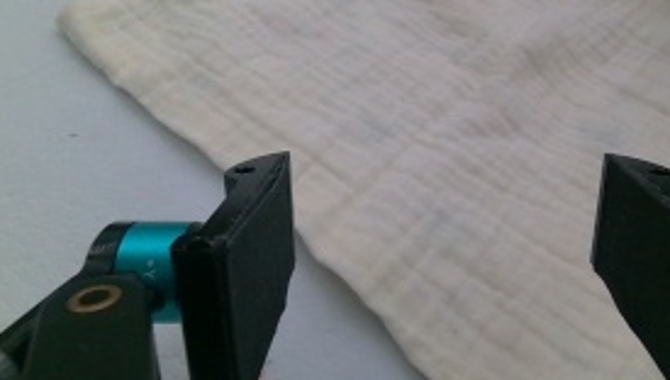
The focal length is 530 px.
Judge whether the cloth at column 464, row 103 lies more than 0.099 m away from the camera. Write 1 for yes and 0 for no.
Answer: 1
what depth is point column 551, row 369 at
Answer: 0.156 m.
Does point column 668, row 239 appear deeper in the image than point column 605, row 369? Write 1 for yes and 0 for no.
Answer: 0
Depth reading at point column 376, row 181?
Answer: 0.195 m.
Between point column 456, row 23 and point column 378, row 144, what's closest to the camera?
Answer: Point column 378, row 144.
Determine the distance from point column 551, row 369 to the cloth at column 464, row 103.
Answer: 0.112 m.
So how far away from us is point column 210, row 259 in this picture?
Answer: 0.073 m.
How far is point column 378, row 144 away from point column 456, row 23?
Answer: 0.091 m.
